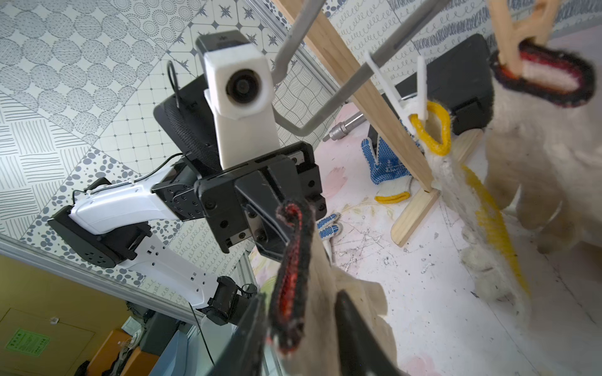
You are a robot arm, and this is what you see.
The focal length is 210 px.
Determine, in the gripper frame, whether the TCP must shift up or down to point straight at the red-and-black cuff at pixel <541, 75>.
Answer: Up.
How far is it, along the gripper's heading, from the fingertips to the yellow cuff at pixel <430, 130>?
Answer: Approximately 0.111 meters.
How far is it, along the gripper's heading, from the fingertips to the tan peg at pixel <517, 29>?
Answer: Approximately 0.082 meters.
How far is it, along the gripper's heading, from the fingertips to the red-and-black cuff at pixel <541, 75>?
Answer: Approximately 0.069 meters.
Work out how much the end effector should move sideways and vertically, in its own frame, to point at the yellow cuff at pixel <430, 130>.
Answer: 0.107 meters to the right; 0.047 meters up.
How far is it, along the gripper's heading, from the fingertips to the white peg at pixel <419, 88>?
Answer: Approximately 0.120 meters.
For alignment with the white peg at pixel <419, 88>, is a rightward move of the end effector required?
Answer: Yes.
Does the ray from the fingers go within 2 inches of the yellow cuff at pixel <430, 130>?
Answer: No.
